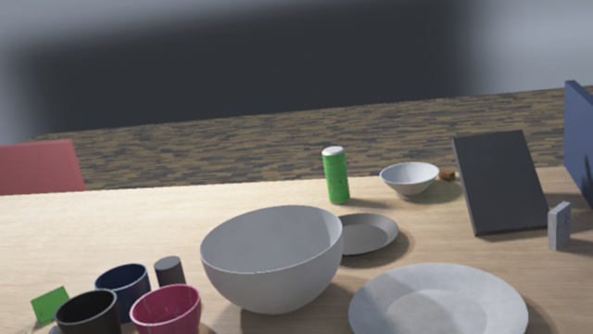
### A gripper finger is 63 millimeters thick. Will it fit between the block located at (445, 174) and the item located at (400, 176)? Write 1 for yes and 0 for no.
0

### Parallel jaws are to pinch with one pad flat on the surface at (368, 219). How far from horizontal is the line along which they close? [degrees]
54

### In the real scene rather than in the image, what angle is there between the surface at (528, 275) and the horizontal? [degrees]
0

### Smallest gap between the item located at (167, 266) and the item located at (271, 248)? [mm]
74

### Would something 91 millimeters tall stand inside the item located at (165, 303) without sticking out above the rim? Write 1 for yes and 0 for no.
0

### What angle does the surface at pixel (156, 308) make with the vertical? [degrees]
16

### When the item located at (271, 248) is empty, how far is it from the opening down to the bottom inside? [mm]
117

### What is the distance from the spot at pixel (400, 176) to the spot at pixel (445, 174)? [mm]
109

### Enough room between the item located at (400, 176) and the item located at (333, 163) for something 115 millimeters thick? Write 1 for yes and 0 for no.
0

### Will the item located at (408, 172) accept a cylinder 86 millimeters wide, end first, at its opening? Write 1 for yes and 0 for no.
1

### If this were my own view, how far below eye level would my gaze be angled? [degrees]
19

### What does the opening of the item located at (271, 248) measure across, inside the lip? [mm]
245

